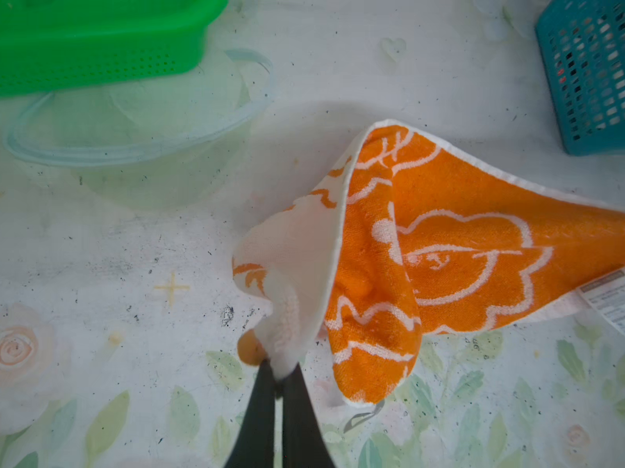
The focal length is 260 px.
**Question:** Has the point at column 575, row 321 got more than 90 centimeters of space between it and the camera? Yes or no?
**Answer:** No

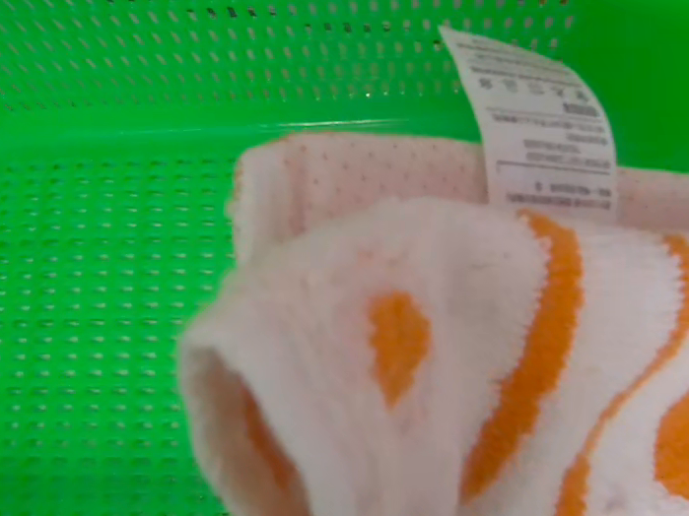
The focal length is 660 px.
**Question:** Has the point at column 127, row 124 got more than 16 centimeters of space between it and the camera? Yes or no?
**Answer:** Yes

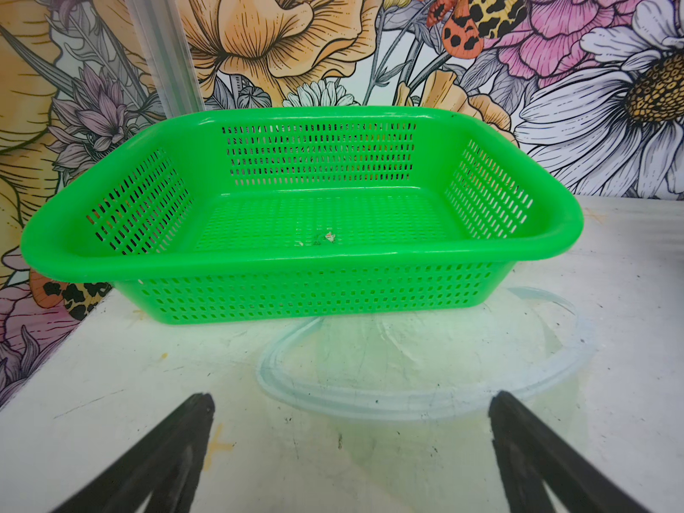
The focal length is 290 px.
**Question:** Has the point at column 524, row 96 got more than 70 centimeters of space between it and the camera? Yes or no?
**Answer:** No

